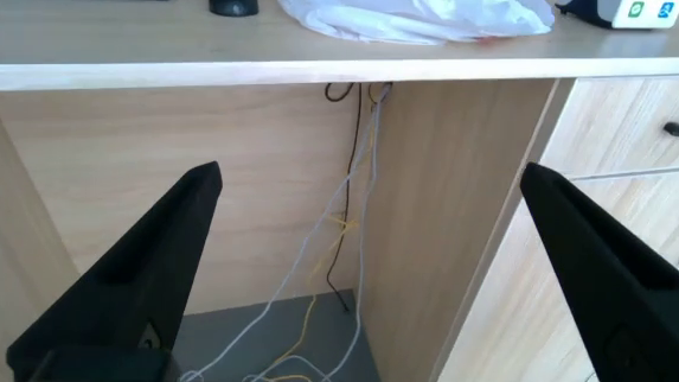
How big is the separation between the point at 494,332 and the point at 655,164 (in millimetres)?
358

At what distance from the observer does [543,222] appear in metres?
0.118

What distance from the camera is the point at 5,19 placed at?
13.11 inches

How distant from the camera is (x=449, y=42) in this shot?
1.199 ft

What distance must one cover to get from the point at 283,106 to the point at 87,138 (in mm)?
386

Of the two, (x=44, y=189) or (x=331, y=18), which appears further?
(x=44, y=189)

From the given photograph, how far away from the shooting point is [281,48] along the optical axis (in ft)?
1.047

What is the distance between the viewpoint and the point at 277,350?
1.065 metres

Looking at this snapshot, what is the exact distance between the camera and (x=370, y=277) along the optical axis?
103.5 centimetres

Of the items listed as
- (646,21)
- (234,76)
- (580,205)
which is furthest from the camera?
(646,21)

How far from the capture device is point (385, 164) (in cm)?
84.9

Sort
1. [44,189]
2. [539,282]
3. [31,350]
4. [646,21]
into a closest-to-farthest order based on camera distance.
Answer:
[31,350] < [646,21] < [539,282] < [44,189]

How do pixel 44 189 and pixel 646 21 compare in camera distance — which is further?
pixel 44 189

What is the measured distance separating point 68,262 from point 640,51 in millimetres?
1119

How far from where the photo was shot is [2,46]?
11.05 inches

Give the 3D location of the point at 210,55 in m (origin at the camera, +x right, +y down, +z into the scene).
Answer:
(-0.099, -0.104, 0.296)

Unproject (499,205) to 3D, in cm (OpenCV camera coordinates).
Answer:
(20.7, 2.0, 49.8)

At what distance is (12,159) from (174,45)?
630 mm

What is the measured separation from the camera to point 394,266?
0.868m

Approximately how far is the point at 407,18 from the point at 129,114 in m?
0.622

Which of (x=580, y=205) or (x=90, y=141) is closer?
(x=580, y=205)

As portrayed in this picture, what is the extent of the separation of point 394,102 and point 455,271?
353 millimetres

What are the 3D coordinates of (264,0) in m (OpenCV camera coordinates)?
(-0.087, -0.220, 0.445)
